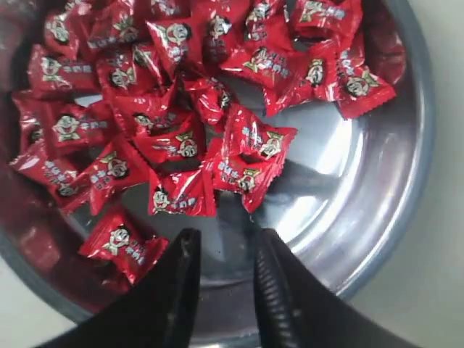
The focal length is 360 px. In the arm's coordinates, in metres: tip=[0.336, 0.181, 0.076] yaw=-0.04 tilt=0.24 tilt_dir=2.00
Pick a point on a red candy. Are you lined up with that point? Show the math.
Red candy: pixel (184, 192)
Where the gripper would land: (242, 199)
Error right in the image ≈ -0.031 m
Error up in the image ≈ 0.004 m
Image right, in the arm's axes = (cos(yaw), sin(yaw)) = (cos(-0.04), sin(-0.04)) = (0.999, -0.040)
Image up, in the arm's axes = (-sin(yaw), cos(yaw)) = (0.040, 0.999)
Move = error right × image right + error up × image up = -0.031 × (0.999, -0.040) + 0.004 × (0.040, 0.999) = (-0.031, 0.005) m
Goal = tip + move = (0.336, 0.181) + (-0.031, 0.005) = (0.305, 0.186) m
Distance to move = √((-0.031)² + 0.005²) = 0.031 m
Lined up (within 0.02 m)? 0.031 ≥ 0.02, so no
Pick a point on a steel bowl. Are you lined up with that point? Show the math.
Steel bowl: pixel (342, 202)
Where the gripper would land: (242, 199)
Error right in the image ≈ 0.055 m
Error up in the image ≈ -0.001 m
Image right, in the arm's axes = (cos(yaw), sin(yaw)) = (cos(-0.04), sin(-0.04)) = (0.999, -0.040)
Image up, in the arm's axes = (-sin(yaw), cos(yaw)) = (0.040, 0.999)
Move = error right × image right + error up × image up = 0.055 × (0.999, -0.040) + (-0.001) × (0.040, 0.999) = (0.055, -0.003) m
Goal = tip + move = (0.336, 0.181) + (0.055, -0.003) = (0.391, 0.178) m
Distance to move = √(0.055² + (-0.003)²) = 0.055 m
Lined up (within 0.02 m)? 0.055 ≥ 0.02, so no
